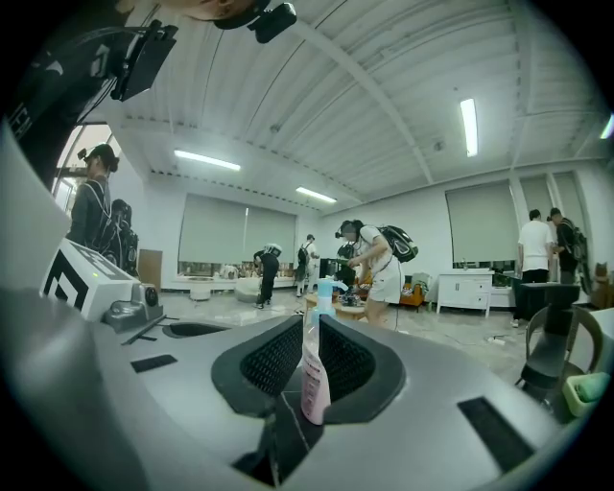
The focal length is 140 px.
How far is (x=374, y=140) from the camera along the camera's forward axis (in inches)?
75.57

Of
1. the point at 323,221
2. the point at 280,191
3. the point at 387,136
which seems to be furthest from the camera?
the point at 323,221

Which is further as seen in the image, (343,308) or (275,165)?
(275,165)

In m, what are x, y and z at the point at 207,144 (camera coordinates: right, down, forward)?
(-1.700, -1.713, 1.862)

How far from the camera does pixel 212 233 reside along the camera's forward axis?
11.447 feet

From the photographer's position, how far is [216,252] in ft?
11.617

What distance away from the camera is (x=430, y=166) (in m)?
2.217

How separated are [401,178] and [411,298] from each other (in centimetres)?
263.9

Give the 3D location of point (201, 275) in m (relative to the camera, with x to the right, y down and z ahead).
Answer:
(-2.817, 0.807, 3.301)

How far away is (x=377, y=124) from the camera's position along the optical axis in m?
1.593

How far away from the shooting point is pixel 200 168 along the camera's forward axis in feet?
8.544

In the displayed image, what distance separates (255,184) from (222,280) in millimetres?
2669

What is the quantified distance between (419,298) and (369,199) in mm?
2771

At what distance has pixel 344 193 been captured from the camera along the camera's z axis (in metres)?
3.512

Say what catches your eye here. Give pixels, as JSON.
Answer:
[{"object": "bottle", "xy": [315, 369]}]

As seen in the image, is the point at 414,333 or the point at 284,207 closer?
the point at 414,333

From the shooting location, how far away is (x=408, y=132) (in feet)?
4.778

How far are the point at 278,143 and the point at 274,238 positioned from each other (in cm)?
291.7
